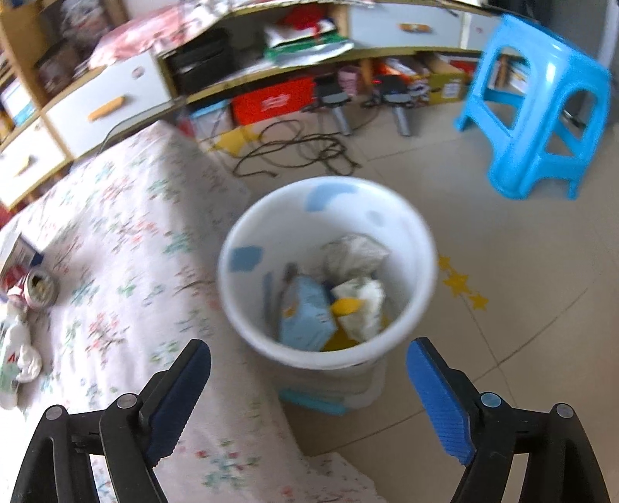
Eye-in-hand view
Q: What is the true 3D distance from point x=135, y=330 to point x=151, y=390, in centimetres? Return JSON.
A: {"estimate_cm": 20.1}
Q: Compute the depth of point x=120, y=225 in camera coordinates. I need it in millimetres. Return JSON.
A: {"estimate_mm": 275}
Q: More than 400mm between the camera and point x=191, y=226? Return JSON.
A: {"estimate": false}
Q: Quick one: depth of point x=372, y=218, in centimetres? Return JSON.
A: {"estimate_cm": 29.0}
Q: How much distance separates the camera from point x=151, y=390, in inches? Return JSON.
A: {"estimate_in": 2.5}
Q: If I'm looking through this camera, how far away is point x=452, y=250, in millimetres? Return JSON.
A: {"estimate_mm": 529}
